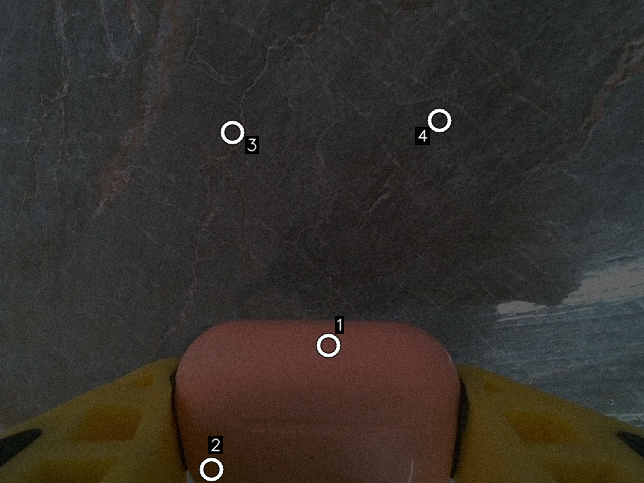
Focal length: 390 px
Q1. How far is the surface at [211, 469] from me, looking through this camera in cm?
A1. 6.4

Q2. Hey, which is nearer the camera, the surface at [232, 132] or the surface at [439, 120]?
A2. surface at [439, 120]

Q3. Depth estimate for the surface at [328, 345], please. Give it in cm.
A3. 7.2

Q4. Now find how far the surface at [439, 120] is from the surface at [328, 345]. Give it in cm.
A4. 5.5

